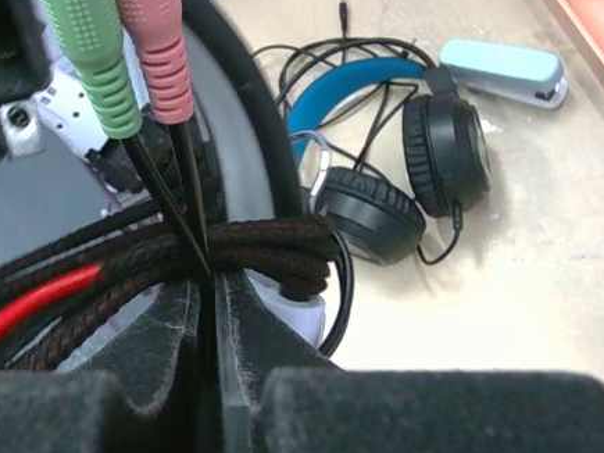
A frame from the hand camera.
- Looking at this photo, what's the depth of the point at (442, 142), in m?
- 0.473 m
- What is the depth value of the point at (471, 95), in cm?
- 58.3 cm
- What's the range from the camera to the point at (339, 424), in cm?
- 3.3 cm
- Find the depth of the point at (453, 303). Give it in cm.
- 53.6 cm
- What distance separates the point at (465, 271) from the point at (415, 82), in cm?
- 19.2 cm
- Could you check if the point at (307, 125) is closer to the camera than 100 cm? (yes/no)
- yes
